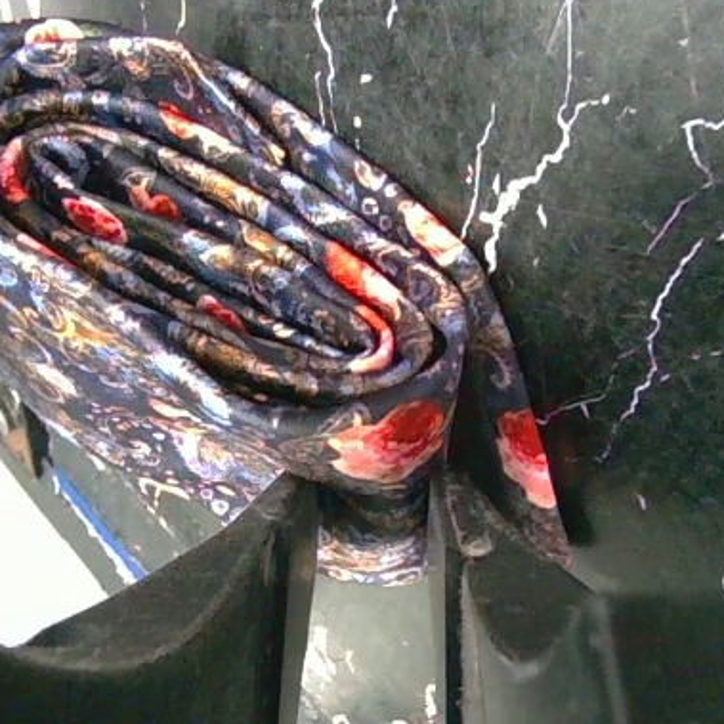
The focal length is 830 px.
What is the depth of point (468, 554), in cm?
9.7
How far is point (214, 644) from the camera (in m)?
0.070
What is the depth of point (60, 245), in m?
0.126
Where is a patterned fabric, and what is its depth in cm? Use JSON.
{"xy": [241, 319], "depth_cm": 12.8}
